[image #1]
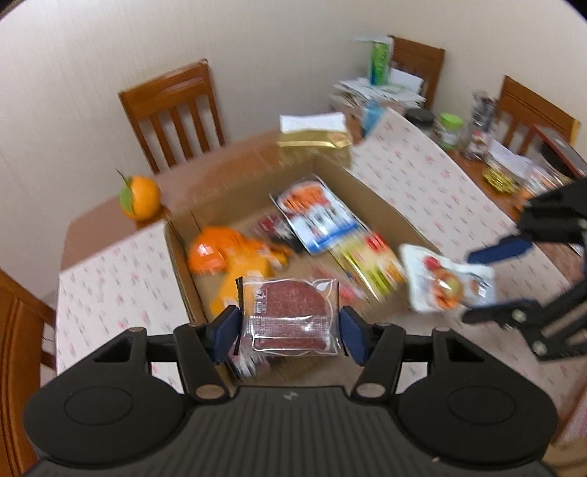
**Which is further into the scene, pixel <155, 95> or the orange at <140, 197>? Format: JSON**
{"result": "pixel <155, 95>"}

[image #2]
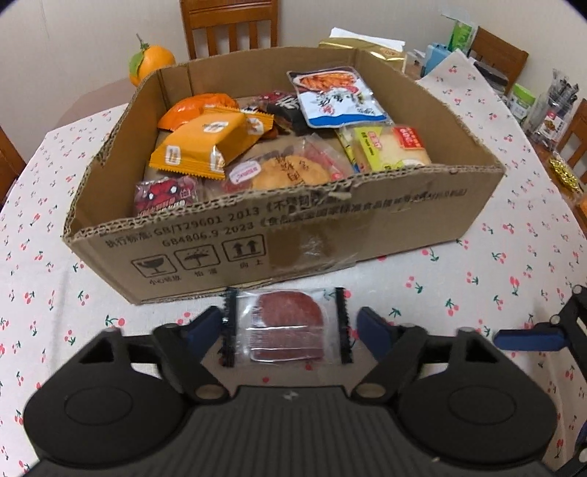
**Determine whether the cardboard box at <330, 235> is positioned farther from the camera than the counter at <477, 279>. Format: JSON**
{"result": false}

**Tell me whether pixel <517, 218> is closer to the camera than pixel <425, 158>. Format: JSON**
{"result": false}

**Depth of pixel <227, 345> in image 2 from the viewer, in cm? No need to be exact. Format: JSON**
{"result_cm": 15}

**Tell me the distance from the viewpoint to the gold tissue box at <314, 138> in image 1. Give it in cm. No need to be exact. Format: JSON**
{"result_cm": 47}

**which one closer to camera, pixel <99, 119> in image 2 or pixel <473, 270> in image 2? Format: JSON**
{"result": "pixel <473, 270> in image 2"}

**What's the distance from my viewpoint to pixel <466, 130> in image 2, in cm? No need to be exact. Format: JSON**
{"result_cm": 15}

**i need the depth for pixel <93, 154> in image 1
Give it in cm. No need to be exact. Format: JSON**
{"result_cm": 94}

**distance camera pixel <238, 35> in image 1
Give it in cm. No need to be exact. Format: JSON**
{"result_cm": 91}

